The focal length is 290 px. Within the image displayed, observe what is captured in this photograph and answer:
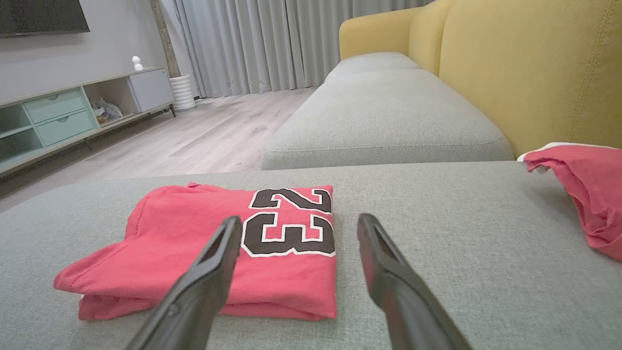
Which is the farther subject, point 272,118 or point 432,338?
point 272,118

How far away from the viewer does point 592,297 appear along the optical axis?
0.188 meters

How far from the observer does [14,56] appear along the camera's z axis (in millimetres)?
1765

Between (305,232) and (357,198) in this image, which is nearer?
(305,232)

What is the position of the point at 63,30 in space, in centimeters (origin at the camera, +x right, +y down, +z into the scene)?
(-181.4, -106.6, 203.5)

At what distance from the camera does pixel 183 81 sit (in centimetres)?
310.1

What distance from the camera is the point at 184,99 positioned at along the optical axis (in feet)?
10.382

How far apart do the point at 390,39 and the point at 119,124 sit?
2329mm

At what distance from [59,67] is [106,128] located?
564mm

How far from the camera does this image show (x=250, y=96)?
3.490 metres

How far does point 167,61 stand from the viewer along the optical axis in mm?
3096

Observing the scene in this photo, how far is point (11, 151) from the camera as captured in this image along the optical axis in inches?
62.34

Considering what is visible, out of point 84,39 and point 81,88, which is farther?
point 84,39

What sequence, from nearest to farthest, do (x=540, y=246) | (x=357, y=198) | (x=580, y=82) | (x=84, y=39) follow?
1. (x=540, y=246)
2. (x=357, y=198)
3. (x=580, y=82)
4. (x=84, y=39)

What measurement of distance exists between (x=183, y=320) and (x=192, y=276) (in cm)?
1.5

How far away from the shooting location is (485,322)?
0.178 meters

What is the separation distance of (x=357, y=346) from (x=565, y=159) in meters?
0.246

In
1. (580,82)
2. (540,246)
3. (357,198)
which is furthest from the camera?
(580,82)

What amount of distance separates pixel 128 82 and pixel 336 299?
9.167 feet

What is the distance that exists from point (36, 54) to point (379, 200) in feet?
8.806

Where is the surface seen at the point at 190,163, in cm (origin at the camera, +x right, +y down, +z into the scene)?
(-69.1, -6.5, 162.0)

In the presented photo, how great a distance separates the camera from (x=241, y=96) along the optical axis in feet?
12.031

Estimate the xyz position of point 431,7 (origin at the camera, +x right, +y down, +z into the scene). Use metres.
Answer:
(0.675, -0.936, 1.708)
